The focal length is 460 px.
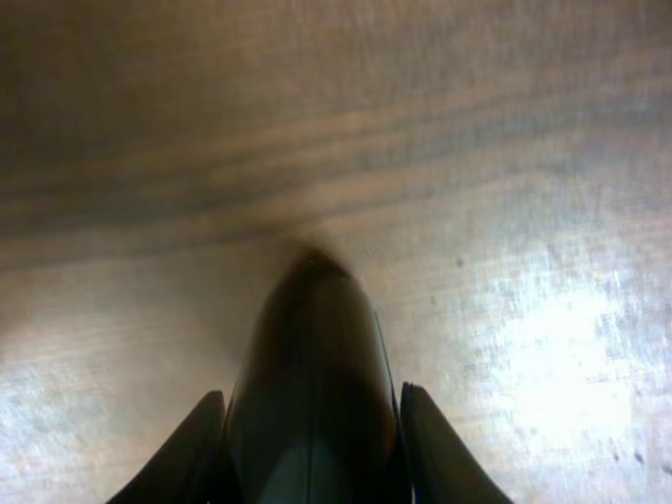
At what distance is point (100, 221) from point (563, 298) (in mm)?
132

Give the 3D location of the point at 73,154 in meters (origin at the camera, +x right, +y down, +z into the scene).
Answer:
(-0.069, -0.026, 0.113)

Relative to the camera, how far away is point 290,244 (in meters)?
0.12

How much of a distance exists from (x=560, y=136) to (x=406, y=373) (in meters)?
0.08

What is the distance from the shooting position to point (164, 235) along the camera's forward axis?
122 mm

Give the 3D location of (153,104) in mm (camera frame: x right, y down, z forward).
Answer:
(-46, -37, 110)

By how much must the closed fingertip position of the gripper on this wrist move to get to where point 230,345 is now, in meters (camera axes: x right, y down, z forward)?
(-0.022, -0.006, 0.041)

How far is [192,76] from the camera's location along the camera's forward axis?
10.9cm

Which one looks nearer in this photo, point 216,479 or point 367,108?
point 216,479

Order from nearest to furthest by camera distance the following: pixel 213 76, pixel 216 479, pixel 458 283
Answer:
1. pixel 216 479
2. pixel 213 76
3. pixel 458 283

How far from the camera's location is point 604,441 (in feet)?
0.50

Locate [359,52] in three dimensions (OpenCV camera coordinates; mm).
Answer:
(5, -48, 109)

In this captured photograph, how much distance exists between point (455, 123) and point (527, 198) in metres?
0.03

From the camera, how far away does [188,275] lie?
0.13 metres

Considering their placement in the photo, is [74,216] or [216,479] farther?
[74,216]

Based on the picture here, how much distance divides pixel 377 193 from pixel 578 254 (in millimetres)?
58

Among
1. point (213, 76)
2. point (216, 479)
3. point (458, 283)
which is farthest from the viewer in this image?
point (458, 283)

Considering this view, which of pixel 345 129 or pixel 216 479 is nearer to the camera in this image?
pixel 216 479

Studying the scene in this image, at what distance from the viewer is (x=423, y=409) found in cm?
8.3

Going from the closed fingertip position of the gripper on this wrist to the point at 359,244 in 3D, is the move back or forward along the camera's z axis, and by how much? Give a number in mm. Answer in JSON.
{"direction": "forward", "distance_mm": 32}

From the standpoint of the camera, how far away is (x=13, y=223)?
119 millimetres

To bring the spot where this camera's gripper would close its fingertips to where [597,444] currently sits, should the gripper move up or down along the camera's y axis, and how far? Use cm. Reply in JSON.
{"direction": "down", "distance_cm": 2.7}

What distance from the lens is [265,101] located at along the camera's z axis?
0.367 ft

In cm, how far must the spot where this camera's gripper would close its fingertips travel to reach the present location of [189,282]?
5.3

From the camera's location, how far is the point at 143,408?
142 millimetres

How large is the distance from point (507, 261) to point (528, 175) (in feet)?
0.08

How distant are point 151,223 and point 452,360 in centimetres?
9.7
